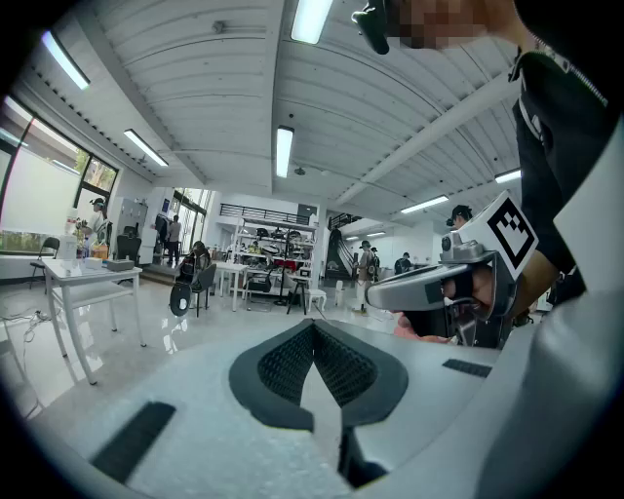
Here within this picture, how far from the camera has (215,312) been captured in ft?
6.895

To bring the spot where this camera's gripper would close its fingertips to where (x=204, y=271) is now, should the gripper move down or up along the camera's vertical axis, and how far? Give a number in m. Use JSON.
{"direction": "down", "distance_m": 0.306}

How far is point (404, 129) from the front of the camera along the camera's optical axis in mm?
1484

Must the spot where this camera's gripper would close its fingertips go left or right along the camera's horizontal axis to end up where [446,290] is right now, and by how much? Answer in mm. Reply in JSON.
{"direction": "right", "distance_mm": 109}

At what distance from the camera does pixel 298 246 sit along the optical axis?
11.543ft

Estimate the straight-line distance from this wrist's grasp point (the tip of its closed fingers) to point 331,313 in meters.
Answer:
3.156

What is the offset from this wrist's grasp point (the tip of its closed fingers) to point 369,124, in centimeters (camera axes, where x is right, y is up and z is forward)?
(76.4, 169.2, 145.6)

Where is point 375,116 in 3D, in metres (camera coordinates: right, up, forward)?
(0.816, 1.647, 1.416)

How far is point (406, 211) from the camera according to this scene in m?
3.179

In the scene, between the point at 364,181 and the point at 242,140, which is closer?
the point at 242,140

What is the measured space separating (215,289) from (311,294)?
2411 mm

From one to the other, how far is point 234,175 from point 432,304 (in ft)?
14.088

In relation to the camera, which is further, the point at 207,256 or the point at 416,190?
the point at 416,190

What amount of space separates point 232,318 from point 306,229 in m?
2.593

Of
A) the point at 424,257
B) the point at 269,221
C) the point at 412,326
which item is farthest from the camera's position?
the point at 424,257

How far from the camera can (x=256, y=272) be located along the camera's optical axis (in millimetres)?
2978

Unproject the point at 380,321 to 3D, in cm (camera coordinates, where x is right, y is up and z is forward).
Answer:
(138.9, -150.2, 260.8)

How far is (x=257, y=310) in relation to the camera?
8.419 feet

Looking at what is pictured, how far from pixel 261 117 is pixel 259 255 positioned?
8.800 feet

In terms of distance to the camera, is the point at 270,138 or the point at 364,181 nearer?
the point at 270,138

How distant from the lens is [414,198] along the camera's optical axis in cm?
328.5

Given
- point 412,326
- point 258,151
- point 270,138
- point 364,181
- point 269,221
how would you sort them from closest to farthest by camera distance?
1. point 412,326
2. point 270,138
3. point 258,151
4. point 364,181
5. point 269,221

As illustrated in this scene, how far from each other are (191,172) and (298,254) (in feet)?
10.934

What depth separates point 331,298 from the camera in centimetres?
406.5

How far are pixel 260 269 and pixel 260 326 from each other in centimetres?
148.8

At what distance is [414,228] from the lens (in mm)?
4725

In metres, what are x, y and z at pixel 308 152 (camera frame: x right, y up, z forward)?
(-0.048, 1.660, 2.348)
